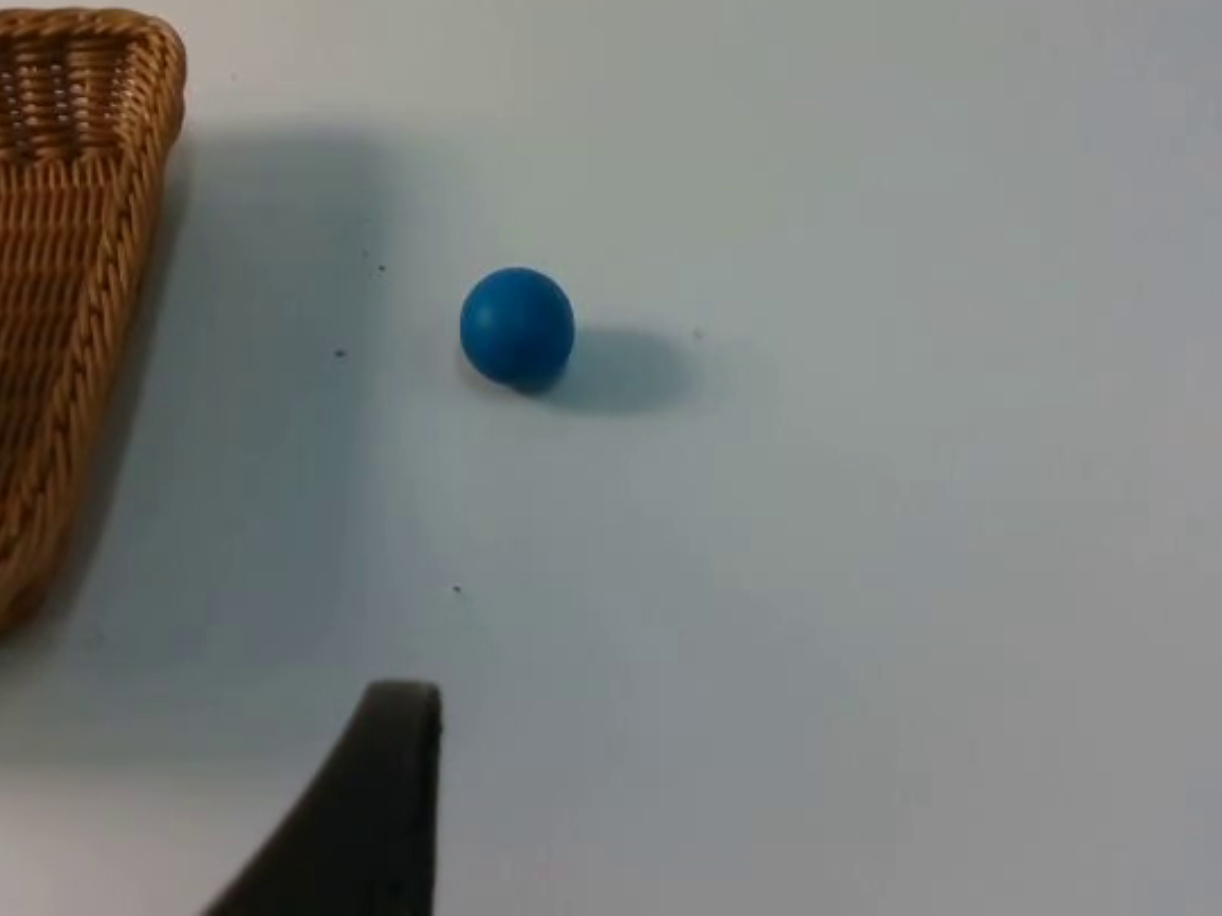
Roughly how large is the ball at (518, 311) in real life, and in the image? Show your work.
True span ≈ 4.2 cm
Endpoints: (518, 268), (518, 391)
Span in the image = 391 − 268 = 123 px
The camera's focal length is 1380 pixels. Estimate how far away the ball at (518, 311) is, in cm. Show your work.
Distance from the camera = focal length × true span / span in the image = 1380 × 4.2 / 123 = 47.1 cm
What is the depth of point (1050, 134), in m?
0.56
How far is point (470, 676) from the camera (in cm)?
41.5
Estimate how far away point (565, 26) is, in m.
0.63
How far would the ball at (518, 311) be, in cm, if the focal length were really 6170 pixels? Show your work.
Distance from the camera = focal length × true span / span in the image = 6170 × 4.2 / 123 = 210.7 cm
